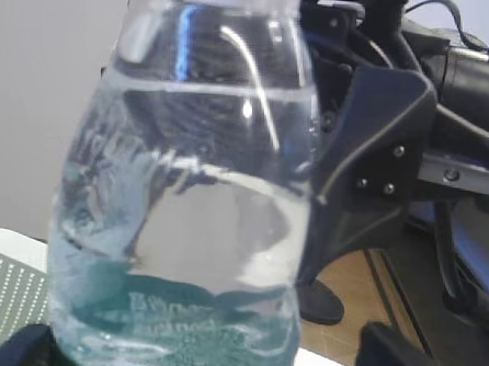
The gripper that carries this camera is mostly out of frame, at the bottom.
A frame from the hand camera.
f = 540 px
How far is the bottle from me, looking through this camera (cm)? 9.7 centimetres
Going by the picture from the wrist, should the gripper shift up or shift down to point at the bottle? Up
